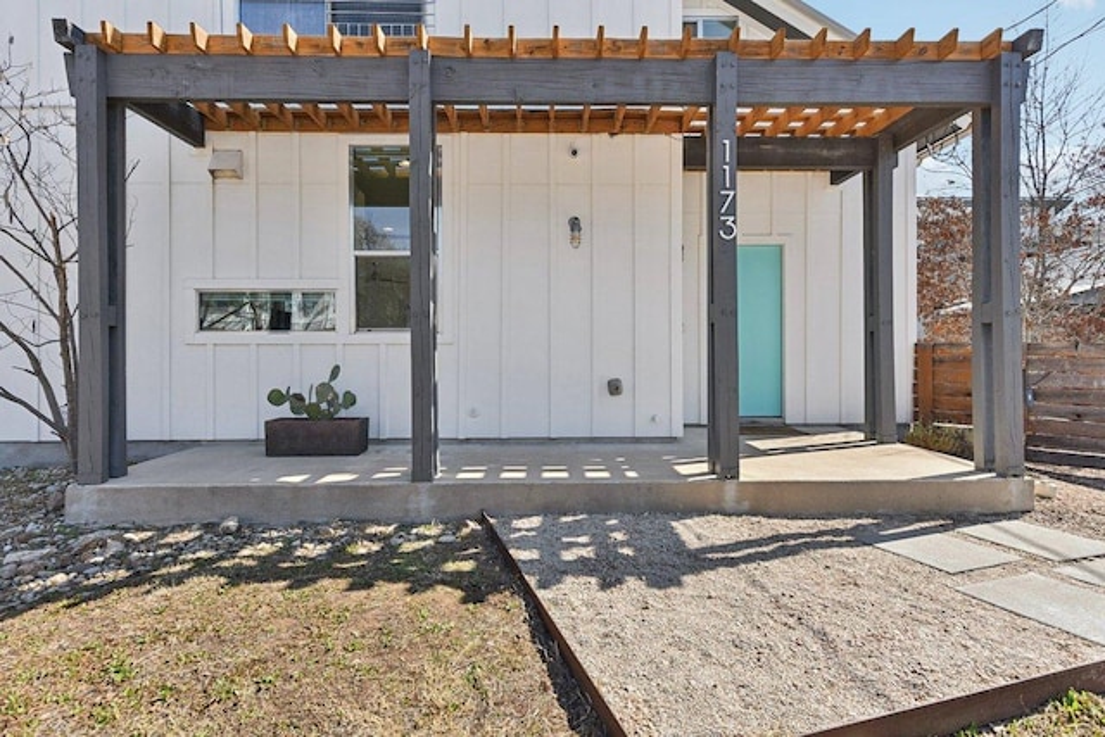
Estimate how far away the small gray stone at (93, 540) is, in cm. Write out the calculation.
Edges: (72, 548), (114, 533)
True span ≈ 25.3 cm
Span in pixels = √((114 - 72)² + (548 - 533)²) = 45 px
Focal length ≈ 620 px
Distance from the camera = focal length · true span / span in pixels = 620 · 25.3 / 45 = 348.6 cm
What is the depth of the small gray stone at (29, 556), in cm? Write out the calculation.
Edges: (2, 560), (55, 550)
True span ≈ 29.5 cm
Span in pixels = √((55 - 2)² + (560 - 550)²) = 54 px
Distance from the camera = focal length · true span / span in pixels = 620 · 29.5 / 54 = 338.7 cm
